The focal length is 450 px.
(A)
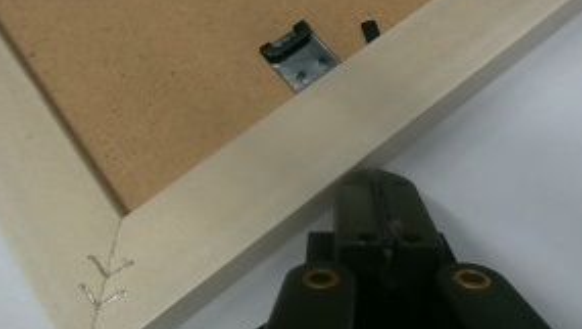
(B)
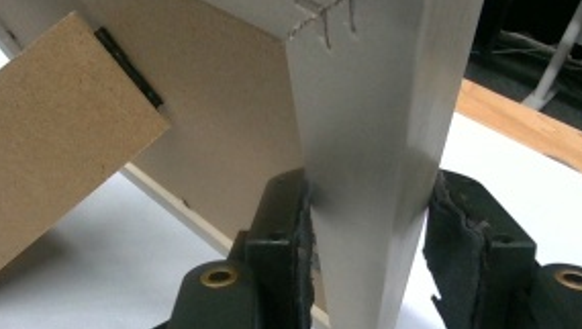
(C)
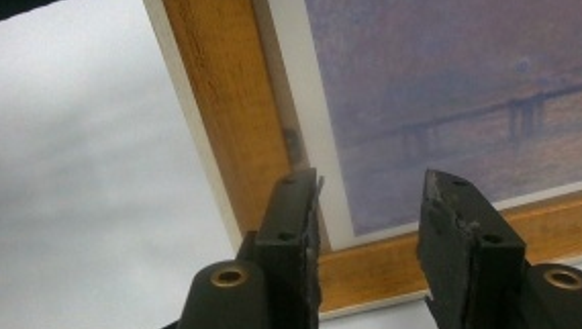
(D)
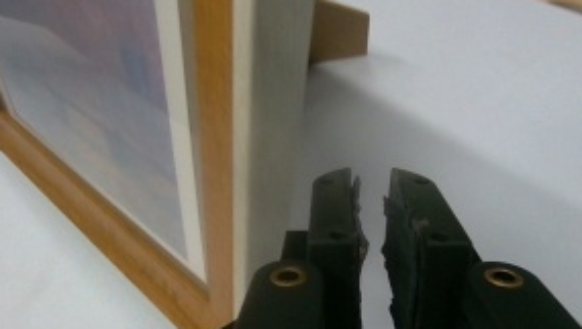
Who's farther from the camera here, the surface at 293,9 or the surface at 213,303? The surface at 213,303
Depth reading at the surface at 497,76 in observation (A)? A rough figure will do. 15 cm
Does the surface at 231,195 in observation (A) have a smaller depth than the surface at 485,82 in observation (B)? Yes
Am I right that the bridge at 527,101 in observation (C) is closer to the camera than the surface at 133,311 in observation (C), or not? Yes
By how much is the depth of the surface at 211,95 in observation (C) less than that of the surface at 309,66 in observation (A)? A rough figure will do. 4 cm
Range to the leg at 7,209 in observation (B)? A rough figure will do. 19 cm
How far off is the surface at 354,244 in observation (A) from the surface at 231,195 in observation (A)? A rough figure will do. 6 cm
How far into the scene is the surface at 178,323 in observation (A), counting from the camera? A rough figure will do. 13 cm
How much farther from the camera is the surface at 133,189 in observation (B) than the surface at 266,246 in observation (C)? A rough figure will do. 20 cm
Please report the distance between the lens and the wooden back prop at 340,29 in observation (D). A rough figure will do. 28 cm
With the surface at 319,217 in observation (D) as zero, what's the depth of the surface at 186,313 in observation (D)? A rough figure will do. 10 cm
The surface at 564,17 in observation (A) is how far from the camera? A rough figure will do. 15 cm
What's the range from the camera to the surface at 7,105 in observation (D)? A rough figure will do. 26 cm
